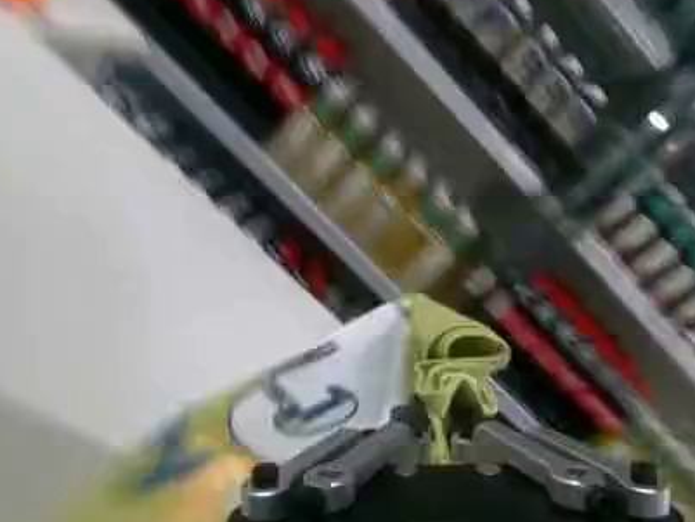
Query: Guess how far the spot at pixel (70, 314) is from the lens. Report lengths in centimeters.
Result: 36.7 cm.
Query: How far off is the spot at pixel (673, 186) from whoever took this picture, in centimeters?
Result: 115.0 cm.
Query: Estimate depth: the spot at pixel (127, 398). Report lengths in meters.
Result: 0.353 m.
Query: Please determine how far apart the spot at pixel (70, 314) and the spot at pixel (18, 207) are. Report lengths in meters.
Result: 0.092 m.
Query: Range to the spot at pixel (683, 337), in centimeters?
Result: 119.1 cm.
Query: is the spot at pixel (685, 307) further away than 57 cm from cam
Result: Yes.
